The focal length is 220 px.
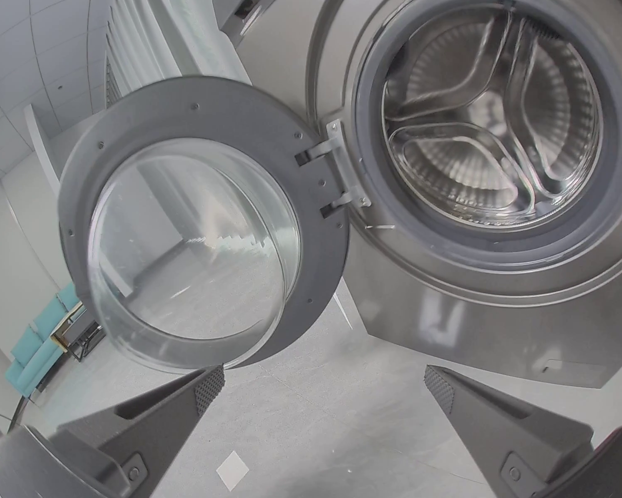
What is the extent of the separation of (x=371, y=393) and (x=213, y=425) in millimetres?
491

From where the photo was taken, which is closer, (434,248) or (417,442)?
(434,248)

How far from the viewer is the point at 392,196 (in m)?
0.275

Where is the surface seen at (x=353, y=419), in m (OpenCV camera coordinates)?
(0.093, 0.387, 0.405)

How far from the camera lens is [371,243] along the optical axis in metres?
0.317

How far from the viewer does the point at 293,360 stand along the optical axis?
634 mm

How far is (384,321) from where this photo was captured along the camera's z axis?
0.456 m

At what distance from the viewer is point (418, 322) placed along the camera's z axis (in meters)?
0.379

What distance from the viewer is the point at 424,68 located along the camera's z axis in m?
0.328

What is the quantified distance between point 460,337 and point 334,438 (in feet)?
1.143

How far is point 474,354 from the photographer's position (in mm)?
324

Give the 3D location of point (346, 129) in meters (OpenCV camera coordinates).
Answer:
(0.041, -0.143, 0.239)

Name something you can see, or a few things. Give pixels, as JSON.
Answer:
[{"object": "shiny drum", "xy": [494, 122]}]

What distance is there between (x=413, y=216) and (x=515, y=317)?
193 mm

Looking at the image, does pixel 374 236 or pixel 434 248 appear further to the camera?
pixel 374 236

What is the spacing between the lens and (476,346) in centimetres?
31.0

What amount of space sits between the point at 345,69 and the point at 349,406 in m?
0.625

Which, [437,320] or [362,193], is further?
[437,320]
